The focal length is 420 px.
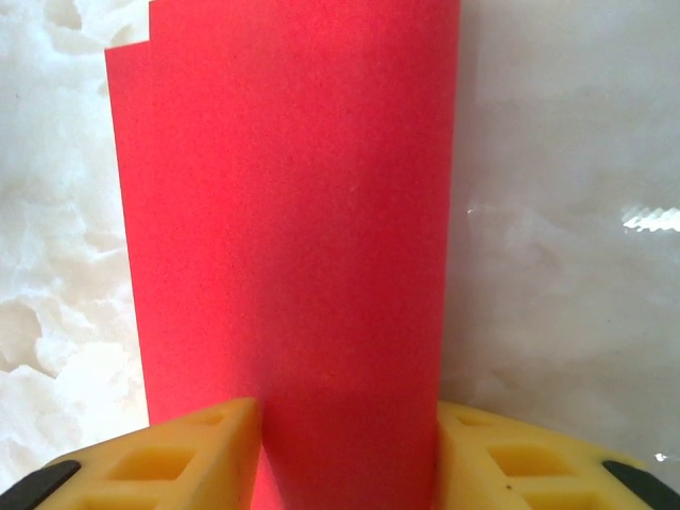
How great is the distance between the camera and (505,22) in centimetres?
7.4

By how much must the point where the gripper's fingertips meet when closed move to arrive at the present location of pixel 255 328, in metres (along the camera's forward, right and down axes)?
(0.002, -0.020, -0.019)

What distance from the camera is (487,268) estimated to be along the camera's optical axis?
8.2cm

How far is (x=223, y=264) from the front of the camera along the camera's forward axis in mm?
100

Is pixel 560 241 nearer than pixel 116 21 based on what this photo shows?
Yes

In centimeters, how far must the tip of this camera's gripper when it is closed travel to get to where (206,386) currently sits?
3.7

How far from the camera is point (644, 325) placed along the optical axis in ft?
0.240

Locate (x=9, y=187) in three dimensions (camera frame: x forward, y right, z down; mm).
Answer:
(133, -107, -23)

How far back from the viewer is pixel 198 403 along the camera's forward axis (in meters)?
0.109

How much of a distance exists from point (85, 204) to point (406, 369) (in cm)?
10.3

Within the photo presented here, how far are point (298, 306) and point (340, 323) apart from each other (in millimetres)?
10

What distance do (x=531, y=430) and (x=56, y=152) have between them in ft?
0.463

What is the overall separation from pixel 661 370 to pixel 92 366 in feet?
0.487

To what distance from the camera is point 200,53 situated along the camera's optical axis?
0.316 feet

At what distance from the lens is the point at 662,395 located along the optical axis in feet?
0.243

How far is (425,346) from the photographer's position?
82 mm

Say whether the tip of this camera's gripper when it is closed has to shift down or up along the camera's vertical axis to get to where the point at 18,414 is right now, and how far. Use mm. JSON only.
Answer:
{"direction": "down", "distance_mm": 22}

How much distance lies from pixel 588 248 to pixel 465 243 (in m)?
0.021

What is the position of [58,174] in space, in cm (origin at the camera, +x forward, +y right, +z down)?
(12.3, -8.4, -2.5)

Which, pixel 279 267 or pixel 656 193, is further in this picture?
pixel 279 267

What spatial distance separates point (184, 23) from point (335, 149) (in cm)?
5.2

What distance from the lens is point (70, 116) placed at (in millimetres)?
117

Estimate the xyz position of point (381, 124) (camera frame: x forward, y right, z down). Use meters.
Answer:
(0.076, 0.008, -0.025)

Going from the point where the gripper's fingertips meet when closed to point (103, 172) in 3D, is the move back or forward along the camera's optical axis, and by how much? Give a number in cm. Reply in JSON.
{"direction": "forward", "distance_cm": 2.3}
